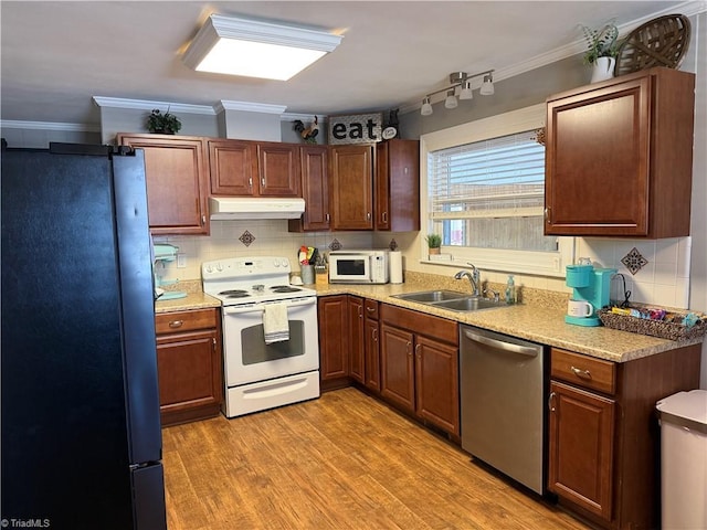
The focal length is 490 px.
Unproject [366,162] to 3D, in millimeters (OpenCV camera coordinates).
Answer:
(109, -880, 4250)

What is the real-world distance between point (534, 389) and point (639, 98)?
1420mm

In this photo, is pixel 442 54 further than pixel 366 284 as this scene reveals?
No

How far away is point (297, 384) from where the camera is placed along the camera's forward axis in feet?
12.8

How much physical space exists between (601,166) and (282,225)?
281 cm

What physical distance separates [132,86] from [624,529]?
378 cm

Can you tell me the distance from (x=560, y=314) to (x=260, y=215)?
7.99 feet

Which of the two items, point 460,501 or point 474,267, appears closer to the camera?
point 460,501

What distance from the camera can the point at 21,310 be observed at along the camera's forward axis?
3.80ft

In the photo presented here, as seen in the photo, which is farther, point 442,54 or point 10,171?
point 442,54

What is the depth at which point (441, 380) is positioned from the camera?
3100 millimetres

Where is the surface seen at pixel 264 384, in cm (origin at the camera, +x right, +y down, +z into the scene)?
(-68, 91, 376)

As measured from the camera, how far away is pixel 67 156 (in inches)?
46.8

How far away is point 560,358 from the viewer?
2299mm

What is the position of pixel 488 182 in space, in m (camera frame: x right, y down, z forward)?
(0.98, -0.60, 3.59)

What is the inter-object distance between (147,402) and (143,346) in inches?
6.2

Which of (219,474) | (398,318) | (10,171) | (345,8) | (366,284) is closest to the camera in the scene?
(10,171)

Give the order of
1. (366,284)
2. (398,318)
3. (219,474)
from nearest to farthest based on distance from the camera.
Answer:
(219,474), (398,318), (366,284)

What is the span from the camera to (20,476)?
3.90ft

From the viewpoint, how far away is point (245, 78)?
10.6 ft

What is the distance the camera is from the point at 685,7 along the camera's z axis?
2.25 metres

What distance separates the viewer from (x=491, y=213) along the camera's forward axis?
3.56m

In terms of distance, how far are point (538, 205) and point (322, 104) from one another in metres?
1.94
